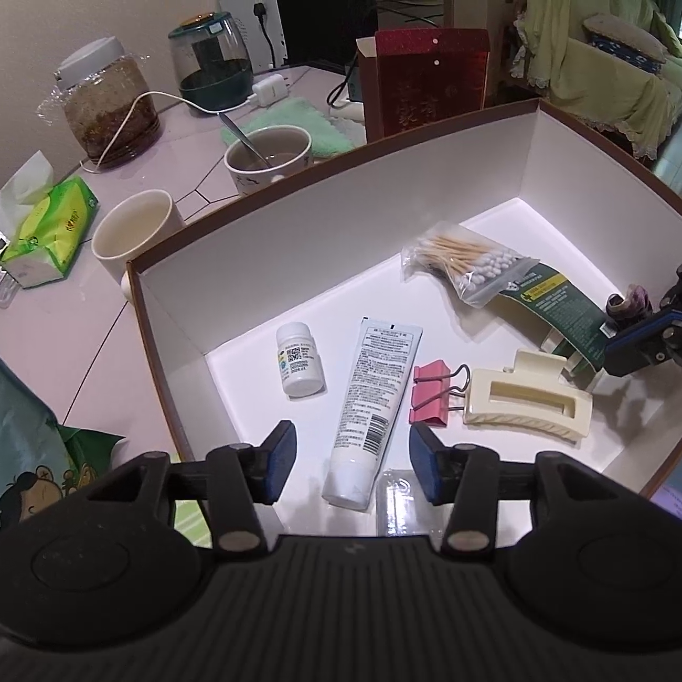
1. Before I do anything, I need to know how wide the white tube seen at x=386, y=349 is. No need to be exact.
About 3 cm
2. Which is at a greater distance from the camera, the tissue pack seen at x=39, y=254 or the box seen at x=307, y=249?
The tissue pack
